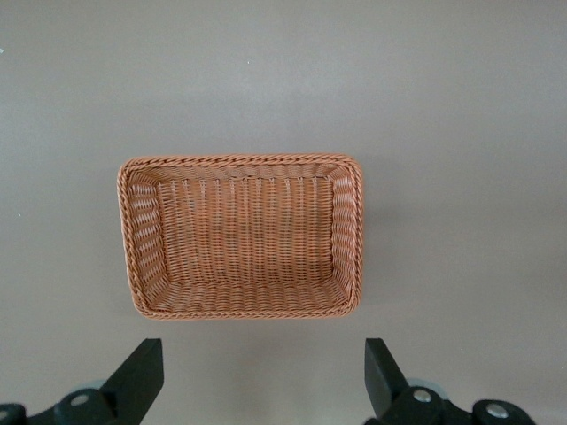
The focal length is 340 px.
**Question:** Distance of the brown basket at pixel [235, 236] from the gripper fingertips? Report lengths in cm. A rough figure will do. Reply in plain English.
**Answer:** The distance separating the brown basket from the fingertips is 39 cm.

